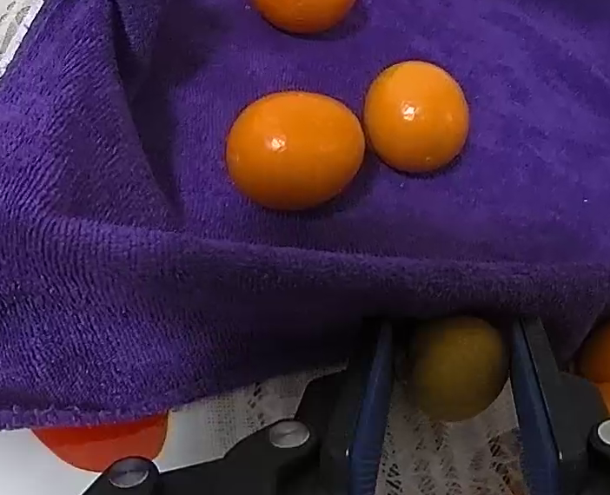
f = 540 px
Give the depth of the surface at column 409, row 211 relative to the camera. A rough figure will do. Around 16cm.
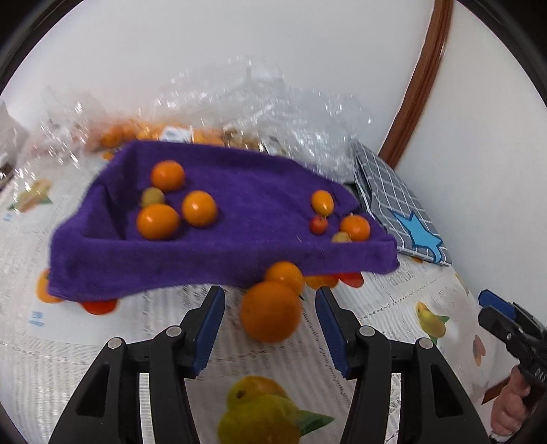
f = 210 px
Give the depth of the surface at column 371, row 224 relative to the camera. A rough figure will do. Around 27cm.
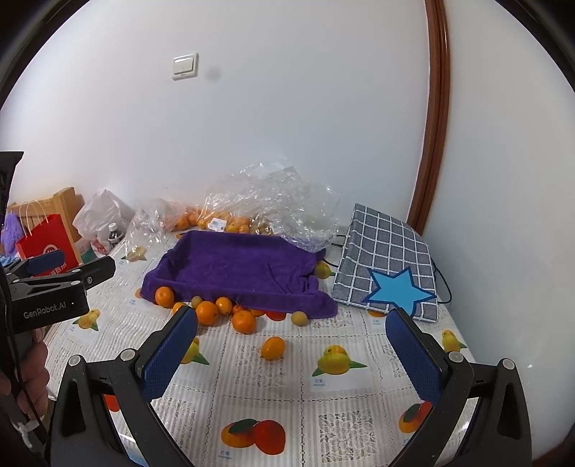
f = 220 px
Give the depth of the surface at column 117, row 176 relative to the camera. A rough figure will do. Around 64cm.
